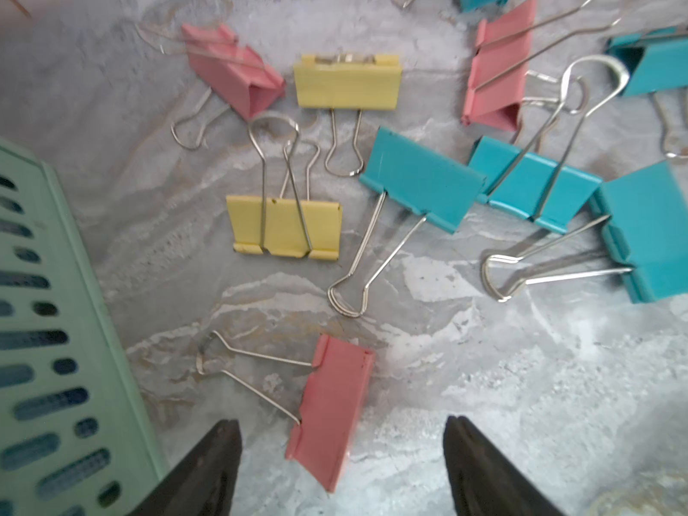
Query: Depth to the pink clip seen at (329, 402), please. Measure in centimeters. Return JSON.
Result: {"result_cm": 11.8}
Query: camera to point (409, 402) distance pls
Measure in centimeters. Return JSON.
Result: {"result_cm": 12.3}
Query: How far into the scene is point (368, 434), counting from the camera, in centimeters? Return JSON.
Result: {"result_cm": 12.2}
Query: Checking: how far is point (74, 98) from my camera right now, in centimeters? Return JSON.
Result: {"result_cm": 15.4}
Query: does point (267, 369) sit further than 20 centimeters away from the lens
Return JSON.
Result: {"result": false}
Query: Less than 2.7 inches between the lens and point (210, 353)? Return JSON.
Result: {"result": false}
